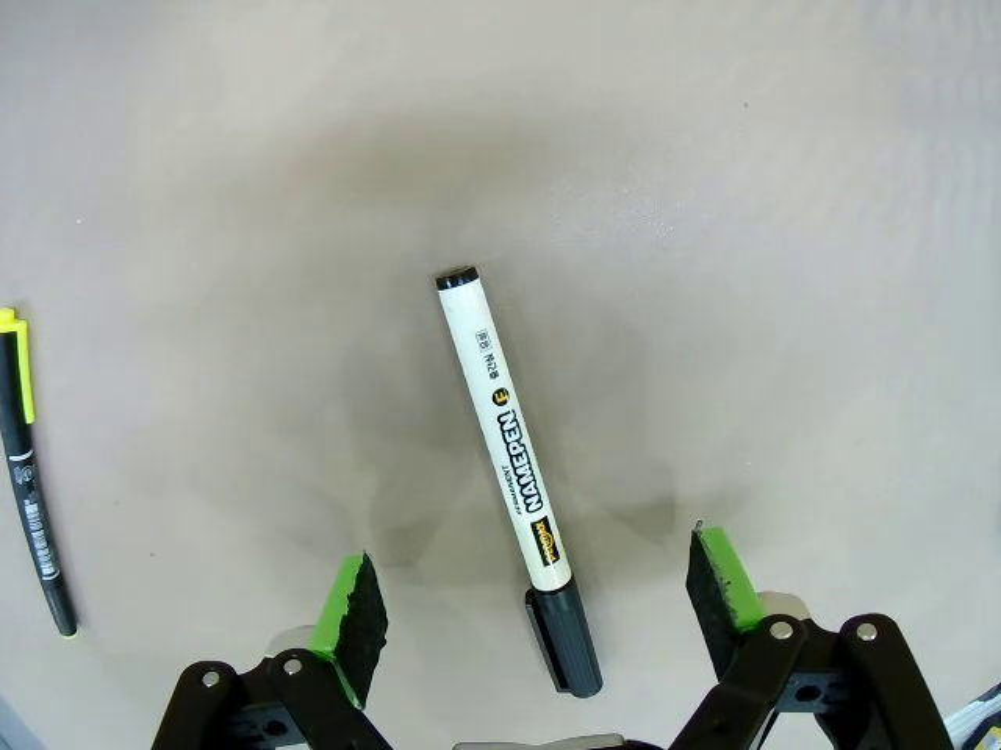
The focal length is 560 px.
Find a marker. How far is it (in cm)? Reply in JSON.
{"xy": [554, 605], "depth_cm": 16.0}
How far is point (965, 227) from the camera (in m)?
0.137
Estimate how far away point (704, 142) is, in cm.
12.9
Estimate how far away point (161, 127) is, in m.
0.119
